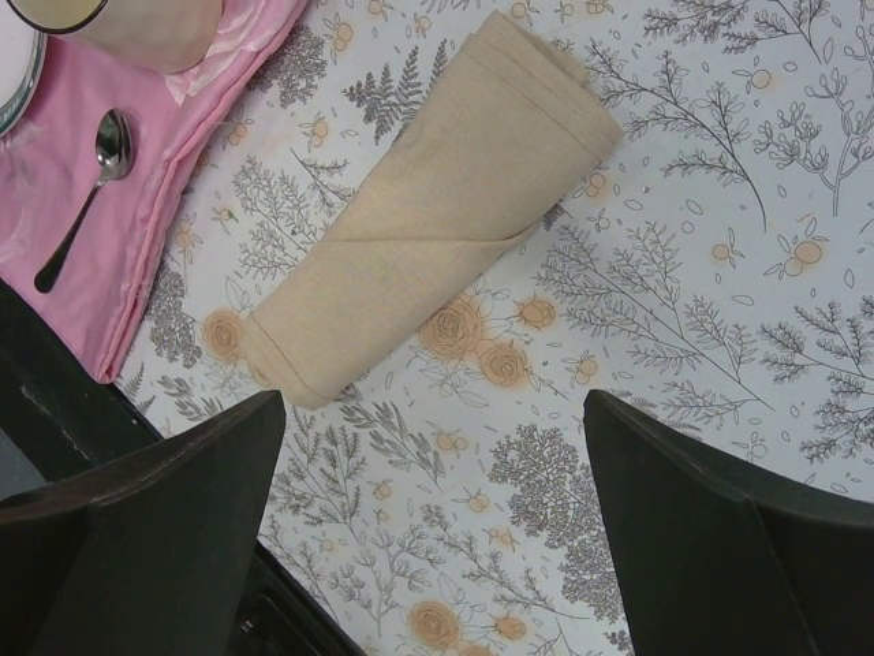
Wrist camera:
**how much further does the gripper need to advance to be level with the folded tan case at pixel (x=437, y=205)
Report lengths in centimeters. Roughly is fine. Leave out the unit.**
18

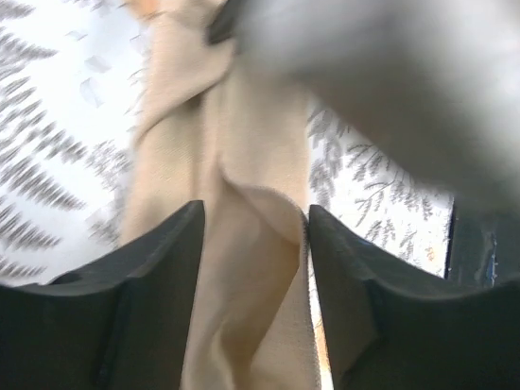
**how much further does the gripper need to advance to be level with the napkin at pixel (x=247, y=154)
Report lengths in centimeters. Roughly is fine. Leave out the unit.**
4

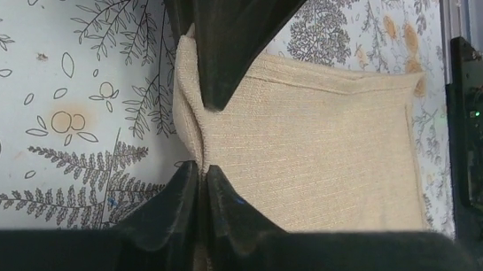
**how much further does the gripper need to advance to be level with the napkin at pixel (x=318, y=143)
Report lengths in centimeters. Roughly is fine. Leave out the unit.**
5

